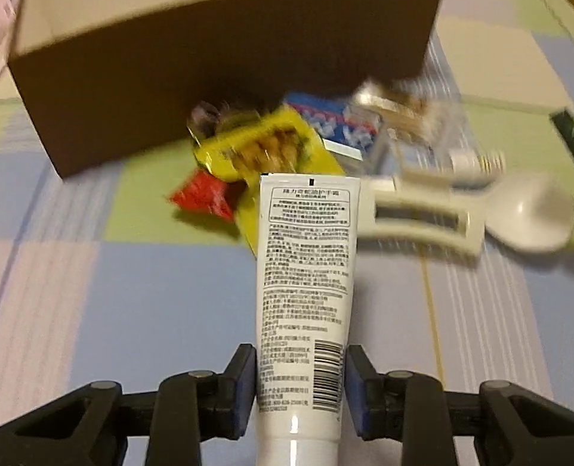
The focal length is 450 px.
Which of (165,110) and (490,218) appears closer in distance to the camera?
(490,218)

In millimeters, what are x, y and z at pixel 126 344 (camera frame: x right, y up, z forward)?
(-97, -66, 248)

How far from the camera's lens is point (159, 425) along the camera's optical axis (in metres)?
0.07

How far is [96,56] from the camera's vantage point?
25.7cm

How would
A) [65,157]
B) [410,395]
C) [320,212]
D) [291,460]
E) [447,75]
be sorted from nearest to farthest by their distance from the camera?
[410,395], [291,460], [320,212], [65,157], [447,75]

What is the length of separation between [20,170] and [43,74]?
12.2 centimetres

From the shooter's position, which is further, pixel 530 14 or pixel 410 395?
pixel 530 14

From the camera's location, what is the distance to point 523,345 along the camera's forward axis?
25.2 centimetres

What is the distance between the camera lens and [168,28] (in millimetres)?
265

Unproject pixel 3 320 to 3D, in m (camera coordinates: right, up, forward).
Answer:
(-0.192, -0.057, 0.252)

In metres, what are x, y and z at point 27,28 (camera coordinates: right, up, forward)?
(-0.222, 0.176, 0.303)

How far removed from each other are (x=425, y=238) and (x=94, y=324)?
8.44 inches

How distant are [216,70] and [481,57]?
1.020 feet

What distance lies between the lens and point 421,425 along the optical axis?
2.87 inches

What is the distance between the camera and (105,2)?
440mm

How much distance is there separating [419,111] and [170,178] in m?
0.20

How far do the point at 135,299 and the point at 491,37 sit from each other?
0.49 m

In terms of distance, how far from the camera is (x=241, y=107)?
32.2 centimetres

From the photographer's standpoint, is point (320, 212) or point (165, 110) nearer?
point (320, 212)

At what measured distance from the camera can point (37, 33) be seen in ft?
1.12

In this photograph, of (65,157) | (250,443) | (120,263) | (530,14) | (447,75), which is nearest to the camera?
(250,443)

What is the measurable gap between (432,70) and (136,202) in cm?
31.4

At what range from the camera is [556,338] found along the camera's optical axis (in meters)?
0.25
